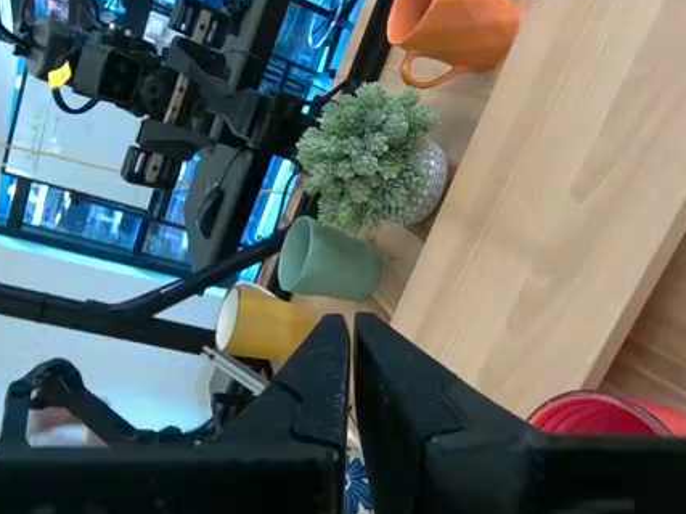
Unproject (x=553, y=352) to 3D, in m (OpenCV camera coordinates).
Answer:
(0.123, 0.056, 0.321)

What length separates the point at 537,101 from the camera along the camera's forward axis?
0.387 metres

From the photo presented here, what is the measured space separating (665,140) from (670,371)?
0.127m

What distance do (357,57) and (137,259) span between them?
3.195 meters

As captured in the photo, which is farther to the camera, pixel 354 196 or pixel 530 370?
pixel 354 196

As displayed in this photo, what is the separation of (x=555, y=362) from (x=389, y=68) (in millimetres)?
532

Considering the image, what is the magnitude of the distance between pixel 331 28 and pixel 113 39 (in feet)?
10.561

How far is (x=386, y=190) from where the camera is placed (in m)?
0.479

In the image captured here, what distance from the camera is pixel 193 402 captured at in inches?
149.57

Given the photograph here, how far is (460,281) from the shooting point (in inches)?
16.24

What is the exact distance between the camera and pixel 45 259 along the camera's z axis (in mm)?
3328

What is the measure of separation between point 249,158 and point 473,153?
72.9cm

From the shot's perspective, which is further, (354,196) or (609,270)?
(354,196)

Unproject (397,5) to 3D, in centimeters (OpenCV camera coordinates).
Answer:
(5.3, -24.8, 51.6)

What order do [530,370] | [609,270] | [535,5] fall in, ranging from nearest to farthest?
[609,270], [530,370], [535,5]

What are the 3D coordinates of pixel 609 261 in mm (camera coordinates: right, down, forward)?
(147, 2, 303)

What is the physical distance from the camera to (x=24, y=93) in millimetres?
2955

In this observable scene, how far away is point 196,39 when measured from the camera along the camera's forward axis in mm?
482

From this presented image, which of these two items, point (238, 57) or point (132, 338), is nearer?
point (132, 338)

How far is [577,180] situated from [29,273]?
372.2 cm

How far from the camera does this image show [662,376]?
309 mm

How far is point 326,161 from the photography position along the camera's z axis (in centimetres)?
49.3

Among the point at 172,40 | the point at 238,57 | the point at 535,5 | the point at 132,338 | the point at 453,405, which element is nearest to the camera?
the point at 453,405
